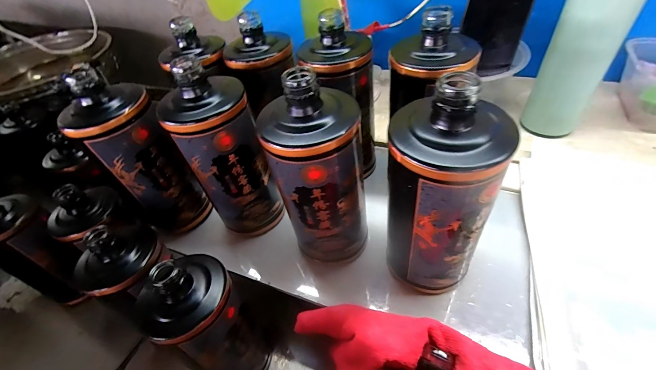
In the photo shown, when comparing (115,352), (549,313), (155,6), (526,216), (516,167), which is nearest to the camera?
(549,313)

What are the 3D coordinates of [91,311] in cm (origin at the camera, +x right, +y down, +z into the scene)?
(-35.4, 18.9, 44.8)

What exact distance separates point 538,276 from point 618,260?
0.078 meters

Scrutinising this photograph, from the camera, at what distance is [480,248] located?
316 millimetres

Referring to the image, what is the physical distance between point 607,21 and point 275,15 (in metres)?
0.377

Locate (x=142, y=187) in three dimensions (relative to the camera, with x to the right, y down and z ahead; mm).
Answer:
(-201, 2, 324)

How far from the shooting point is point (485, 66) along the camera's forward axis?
0.411 m

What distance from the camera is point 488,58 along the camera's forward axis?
1.336ft

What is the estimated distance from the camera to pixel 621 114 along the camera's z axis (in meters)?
0.413

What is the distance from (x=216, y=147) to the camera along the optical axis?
0.879 feet

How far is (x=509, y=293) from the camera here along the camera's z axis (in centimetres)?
28.1

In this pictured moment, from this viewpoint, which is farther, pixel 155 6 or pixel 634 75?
pixel 155 6

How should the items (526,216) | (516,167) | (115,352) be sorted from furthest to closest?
(115,352) > (516,167) > (526,216)

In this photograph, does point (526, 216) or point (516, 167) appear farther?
point (516, 167)

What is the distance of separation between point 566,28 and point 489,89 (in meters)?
0.119

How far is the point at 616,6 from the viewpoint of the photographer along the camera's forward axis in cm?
29.9

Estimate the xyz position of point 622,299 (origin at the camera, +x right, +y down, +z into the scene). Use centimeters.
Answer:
(25.6, 9.9, 26.0)

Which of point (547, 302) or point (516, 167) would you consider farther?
point (516, 167)

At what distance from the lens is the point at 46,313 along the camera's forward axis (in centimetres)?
45.2

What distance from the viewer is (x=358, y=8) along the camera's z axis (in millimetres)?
475

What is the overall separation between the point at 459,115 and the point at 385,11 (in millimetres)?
388

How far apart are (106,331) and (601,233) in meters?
0.623

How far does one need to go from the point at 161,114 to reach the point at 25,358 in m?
0.427
